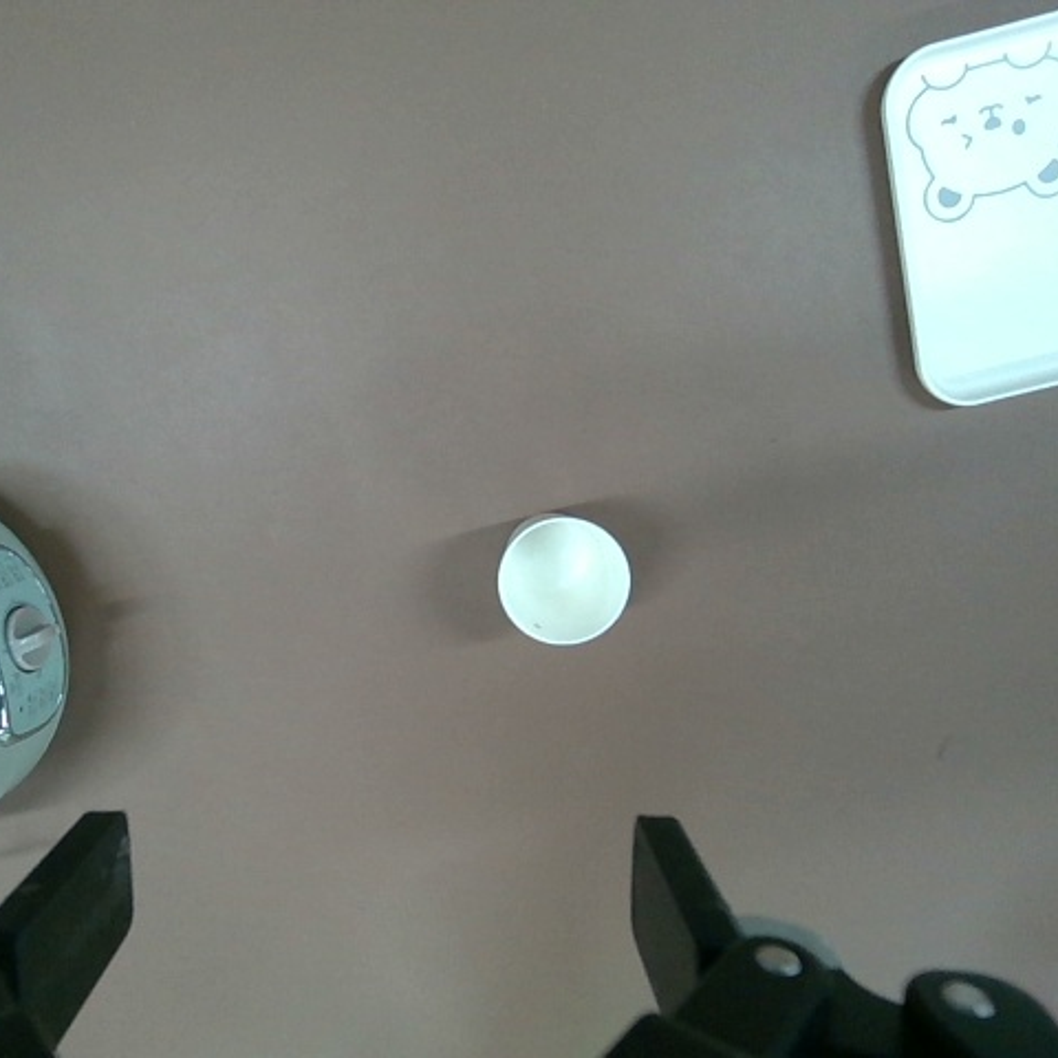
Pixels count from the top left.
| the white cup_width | 8 cm. |
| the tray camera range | 53 cm. |
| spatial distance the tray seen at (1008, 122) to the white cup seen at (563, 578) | 40 cm. |
